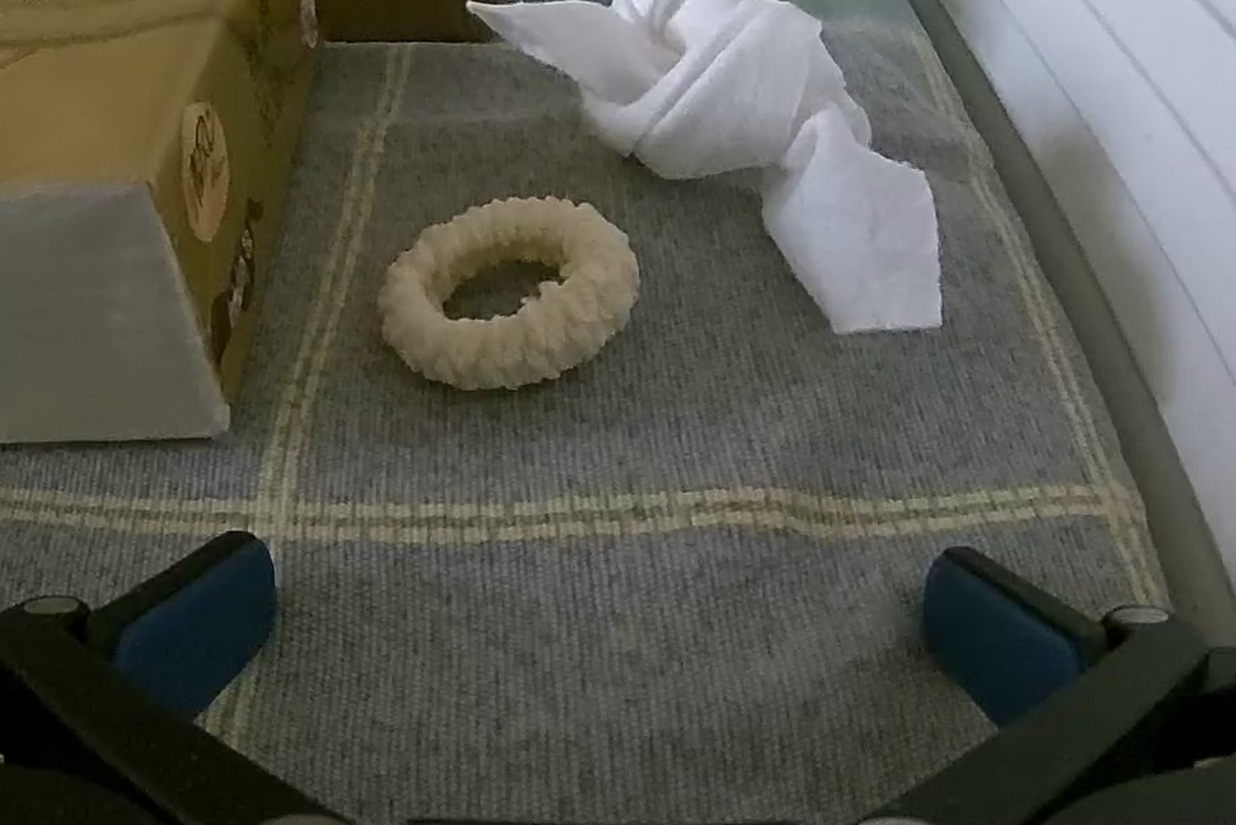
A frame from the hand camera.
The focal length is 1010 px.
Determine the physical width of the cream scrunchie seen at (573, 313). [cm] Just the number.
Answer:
4.7
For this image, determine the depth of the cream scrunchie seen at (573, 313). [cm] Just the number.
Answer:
17.1
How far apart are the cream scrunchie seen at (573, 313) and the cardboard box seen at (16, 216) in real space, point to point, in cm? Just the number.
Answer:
9.3
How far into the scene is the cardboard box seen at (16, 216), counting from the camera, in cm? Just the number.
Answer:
13.1
